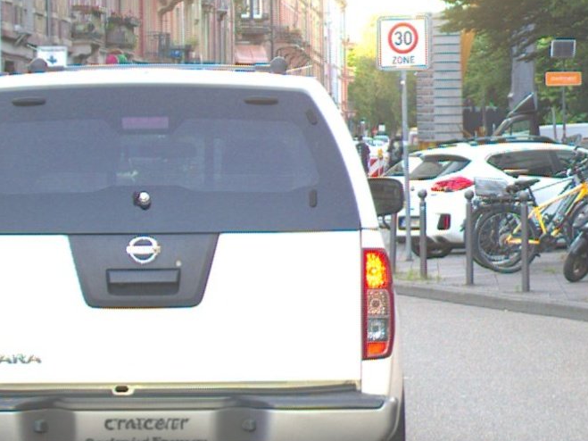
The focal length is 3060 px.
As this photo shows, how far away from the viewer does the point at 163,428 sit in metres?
10.2

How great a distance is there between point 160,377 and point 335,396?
1.93 feet

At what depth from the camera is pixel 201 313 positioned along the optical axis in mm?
10227

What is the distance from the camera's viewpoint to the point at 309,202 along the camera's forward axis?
457 inches

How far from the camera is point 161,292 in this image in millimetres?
10231

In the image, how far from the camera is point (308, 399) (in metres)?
10.3

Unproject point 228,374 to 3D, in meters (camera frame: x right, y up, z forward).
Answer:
(-0.22, -0.51, 10.24)

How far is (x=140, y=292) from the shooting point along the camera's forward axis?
33.7 ft

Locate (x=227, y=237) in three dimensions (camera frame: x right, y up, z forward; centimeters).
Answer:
(-22, -6, 1026)

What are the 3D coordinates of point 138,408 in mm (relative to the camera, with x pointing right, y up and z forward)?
(-518, -625, 10284)

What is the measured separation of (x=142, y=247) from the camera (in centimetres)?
1019

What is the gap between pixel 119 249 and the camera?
1023cm

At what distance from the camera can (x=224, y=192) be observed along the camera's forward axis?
11.8 m
